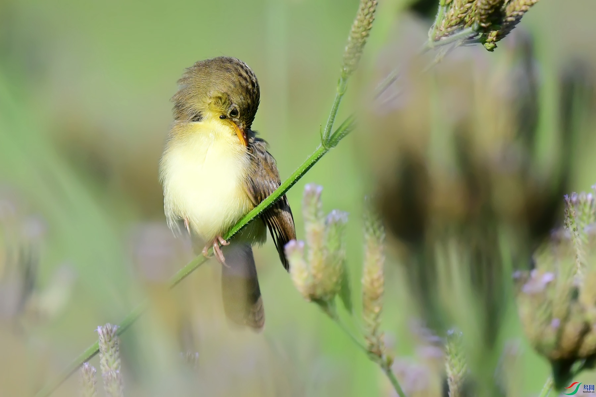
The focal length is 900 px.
Camera-to-small bird at pixel (223, 178) range?
(A) 0.31 metres
(B) 0.16 metres
(C) 0.59 metres
(D) 1.13 metres
A
From the camera's viewpoint, is the surface at (446, 236) closer in than the surface at (83, 36)?
(A) Yes
(B) No
A
Can you estimate how far the small bird at pixel (223, 178) is from the surface at (317, 57)?
(A) 0.21 metres
(B) 0.10 metres
B
If I'm looking through this camera, how far away is the surface at (143, 44)?
(A) 0.24 metres
(B) 0.15 metres
(C) 0.39 metres
(D) 0.09 metres
C
If I'm looking through this camera, how far away is the surface at (317, 57)?
(A) 0.72 metres
(B) 0.38 metres
(C) 1.38 metres
B
How long would a straight line from the surface at (143, 44) to the surface at (83, 36) be? Use m. A rough figure will do.
0.03 metres
